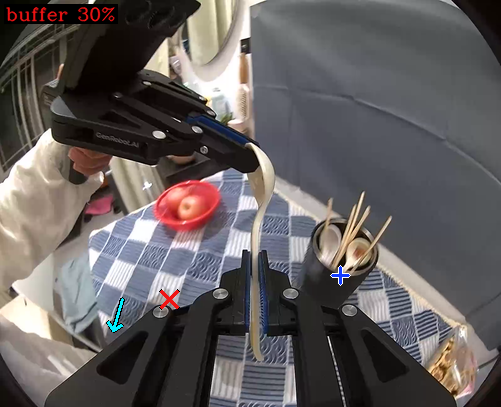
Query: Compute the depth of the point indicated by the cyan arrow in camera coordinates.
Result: The camera is separated from the point indicated by the cyan arrow by 26.1 cm.
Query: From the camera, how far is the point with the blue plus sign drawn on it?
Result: The z-distance from the camera to the point with the blue plus sign drawn on it is 21.0 cm.
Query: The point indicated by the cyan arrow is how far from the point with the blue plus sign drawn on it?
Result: Straight-line distance, the point with the blue plus sign drawn on it to the point indicated by the cyan arrow: 43.2 cm.
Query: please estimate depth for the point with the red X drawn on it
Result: Looking through the camera, the point with the red X drawn on it is about 33.6 cm away.
